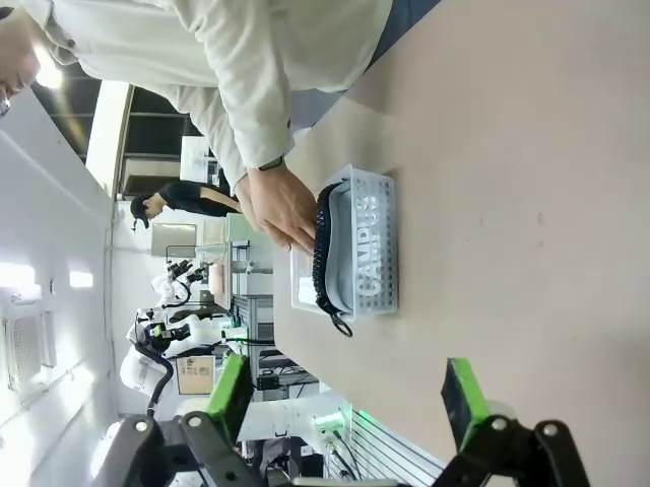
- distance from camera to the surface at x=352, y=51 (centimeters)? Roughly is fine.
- about 60 centimeters
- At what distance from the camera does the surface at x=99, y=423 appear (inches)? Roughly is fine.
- about 134 inches
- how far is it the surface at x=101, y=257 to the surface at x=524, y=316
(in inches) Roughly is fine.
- about 189 inches
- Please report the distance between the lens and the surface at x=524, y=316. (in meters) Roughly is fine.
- about 0.30 meters
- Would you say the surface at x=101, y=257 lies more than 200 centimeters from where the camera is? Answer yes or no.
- yes
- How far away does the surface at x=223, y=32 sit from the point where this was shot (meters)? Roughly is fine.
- about 0.43 meters
